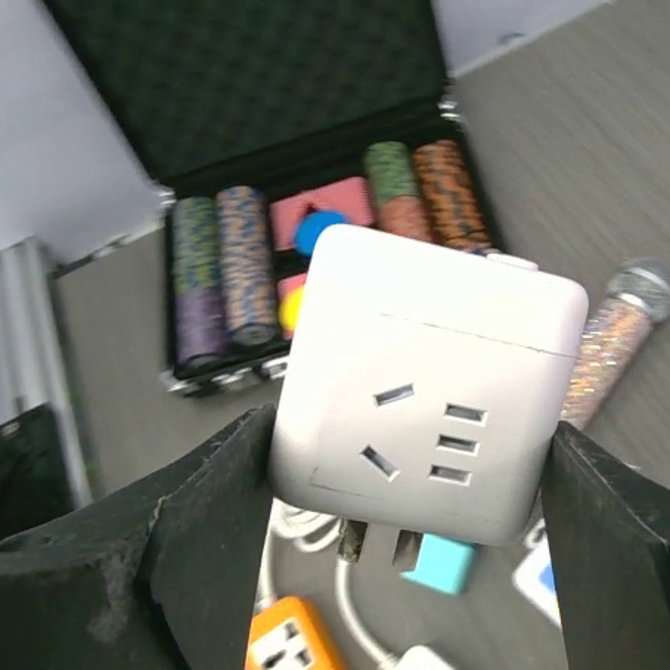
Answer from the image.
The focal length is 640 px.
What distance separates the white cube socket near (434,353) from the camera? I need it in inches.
It's about 5 inches away.
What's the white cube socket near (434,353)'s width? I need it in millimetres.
54 millimetres wide.
